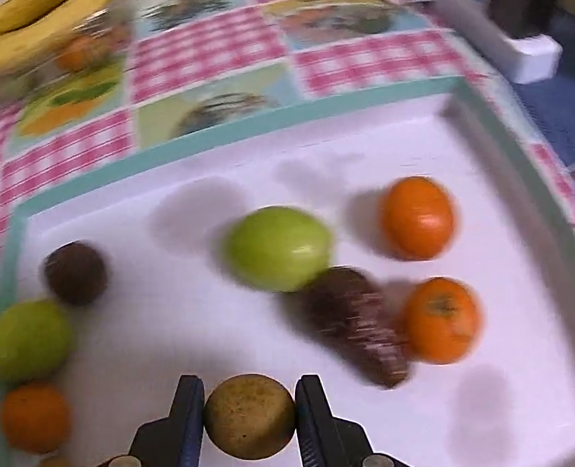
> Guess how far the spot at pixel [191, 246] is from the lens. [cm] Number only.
22.1
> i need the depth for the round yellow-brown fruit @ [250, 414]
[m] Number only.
0.106
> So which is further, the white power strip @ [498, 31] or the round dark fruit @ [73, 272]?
white power strip
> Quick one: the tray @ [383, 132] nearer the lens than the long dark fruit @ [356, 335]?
no
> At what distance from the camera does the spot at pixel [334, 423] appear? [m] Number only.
0.099
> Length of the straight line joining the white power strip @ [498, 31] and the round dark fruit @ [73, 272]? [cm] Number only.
33.0
